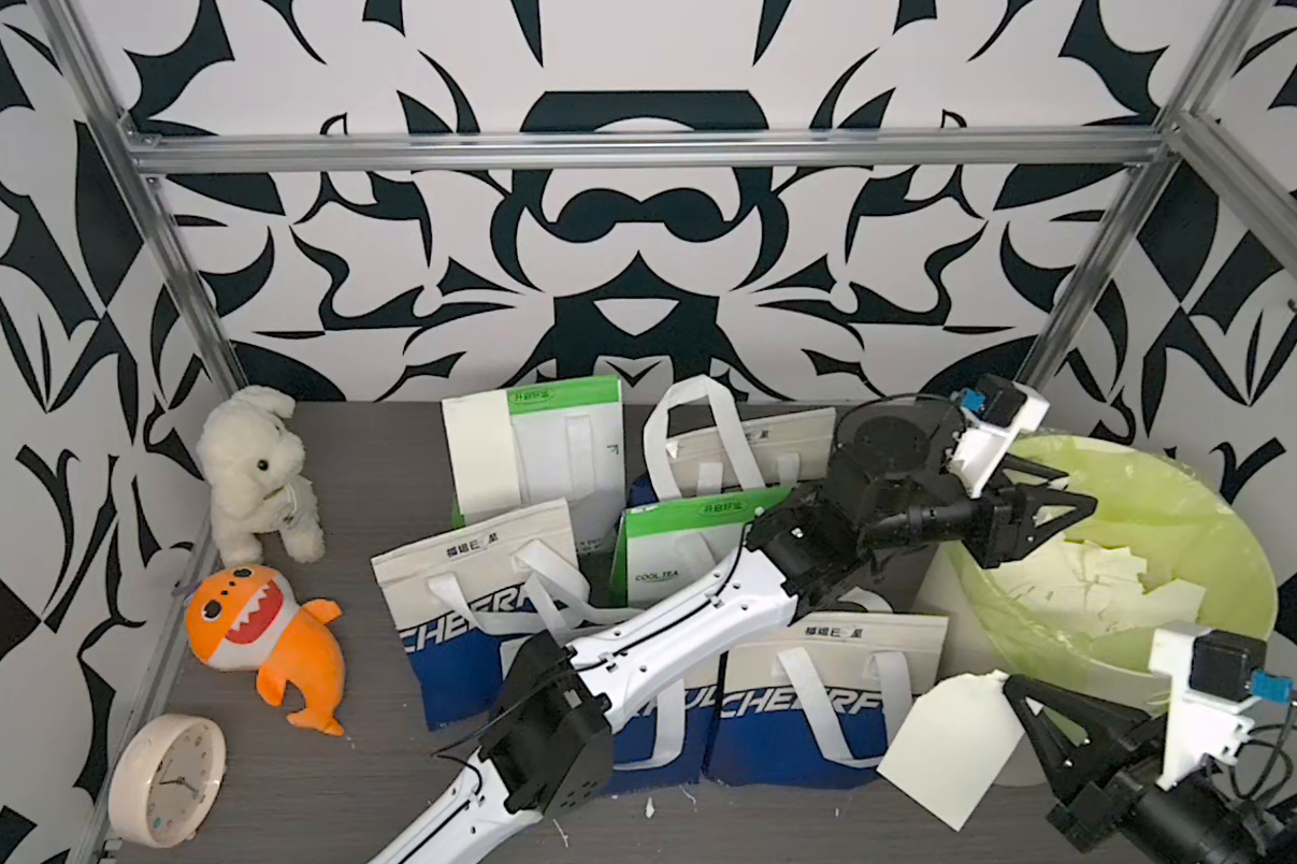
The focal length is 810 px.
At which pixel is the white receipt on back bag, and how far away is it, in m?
(479, 428), 0.901 m
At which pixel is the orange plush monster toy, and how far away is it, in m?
(240, 618), 0.904 m
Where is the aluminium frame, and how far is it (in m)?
(1177, 140), 0.926 m
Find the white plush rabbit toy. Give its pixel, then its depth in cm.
(249, 458), 92.5 cm
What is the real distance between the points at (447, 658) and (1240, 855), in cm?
62.6
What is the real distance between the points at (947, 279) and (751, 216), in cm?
30.6
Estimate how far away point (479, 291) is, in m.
1.140
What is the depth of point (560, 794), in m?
0.591
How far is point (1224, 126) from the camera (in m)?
0.901
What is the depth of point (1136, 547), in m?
0.820
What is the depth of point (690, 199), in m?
1.034
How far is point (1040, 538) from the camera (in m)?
0.674
